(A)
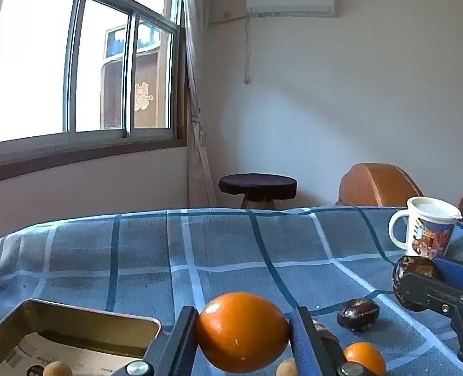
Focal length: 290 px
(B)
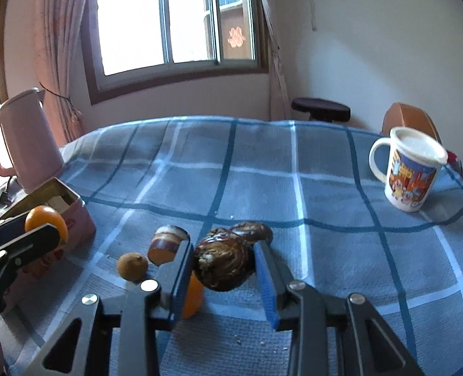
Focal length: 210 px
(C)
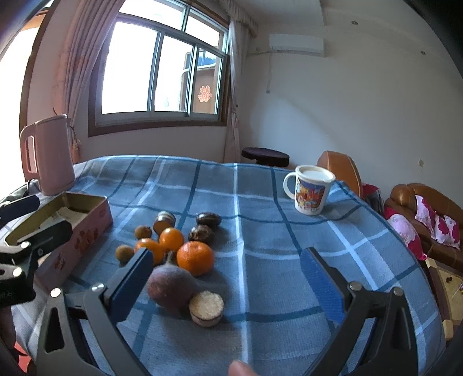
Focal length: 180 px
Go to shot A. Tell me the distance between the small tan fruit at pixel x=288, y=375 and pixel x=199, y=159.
It comes to 2.41 metres.
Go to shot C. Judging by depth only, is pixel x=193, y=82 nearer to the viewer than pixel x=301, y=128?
Yes
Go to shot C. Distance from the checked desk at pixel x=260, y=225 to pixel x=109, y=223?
Estimated: 0.28 metres.
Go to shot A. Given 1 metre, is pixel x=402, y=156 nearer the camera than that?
No
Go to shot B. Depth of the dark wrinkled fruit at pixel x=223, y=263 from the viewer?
0.11 metres.
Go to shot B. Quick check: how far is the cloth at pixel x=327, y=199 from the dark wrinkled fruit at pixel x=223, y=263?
Roughly 0.19 metres.
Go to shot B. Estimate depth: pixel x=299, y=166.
Approximately 0.30 metres.
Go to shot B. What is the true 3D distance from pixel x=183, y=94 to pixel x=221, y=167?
Roughly 1.33 metres in a straight line.
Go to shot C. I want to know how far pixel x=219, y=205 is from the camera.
0.38 metres from the camera.
